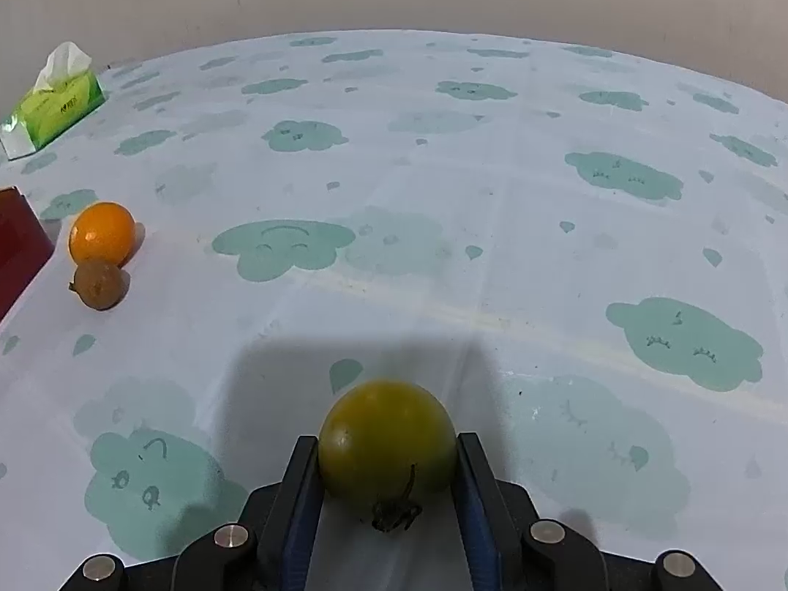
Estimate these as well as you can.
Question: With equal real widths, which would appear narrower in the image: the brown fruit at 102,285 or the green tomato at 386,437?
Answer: the brown fruit

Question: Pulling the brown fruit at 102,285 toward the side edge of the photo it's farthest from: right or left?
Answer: right

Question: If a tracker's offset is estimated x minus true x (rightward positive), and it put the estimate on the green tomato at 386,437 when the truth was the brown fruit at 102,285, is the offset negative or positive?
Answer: positive

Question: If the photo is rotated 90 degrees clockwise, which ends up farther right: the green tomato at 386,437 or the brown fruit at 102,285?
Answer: the brown fruit

